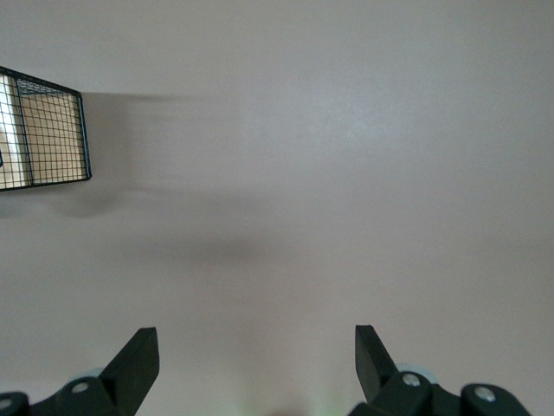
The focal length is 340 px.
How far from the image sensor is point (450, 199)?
0.62 meters

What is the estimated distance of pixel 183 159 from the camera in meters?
0.61

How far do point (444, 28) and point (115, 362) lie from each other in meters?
0.67

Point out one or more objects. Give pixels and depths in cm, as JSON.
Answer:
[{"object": "tray", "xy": [52, 130], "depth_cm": 53.1}]

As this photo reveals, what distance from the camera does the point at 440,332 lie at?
0.66 m

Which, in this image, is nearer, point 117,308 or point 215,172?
point 215,172

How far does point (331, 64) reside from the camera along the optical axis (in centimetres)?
58.0

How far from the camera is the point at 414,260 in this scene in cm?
63.9

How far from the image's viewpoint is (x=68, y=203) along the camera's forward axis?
63.3 cm

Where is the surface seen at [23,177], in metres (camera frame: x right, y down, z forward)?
(-0.356, -0.045, 0.463)

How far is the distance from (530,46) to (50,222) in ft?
3.03

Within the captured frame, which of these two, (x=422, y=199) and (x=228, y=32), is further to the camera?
(x=422, y=199)

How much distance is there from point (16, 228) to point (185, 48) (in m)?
0.47

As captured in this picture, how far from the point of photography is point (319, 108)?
59.3 centimetres

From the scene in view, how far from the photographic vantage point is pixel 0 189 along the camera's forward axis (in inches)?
16.71

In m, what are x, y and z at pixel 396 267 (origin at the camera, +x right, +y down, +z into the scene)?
(0.226, 0.111, 0.642)

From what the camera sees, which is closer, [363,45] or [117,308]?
[363,45]

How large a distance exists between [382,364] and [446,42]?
2.035 ft
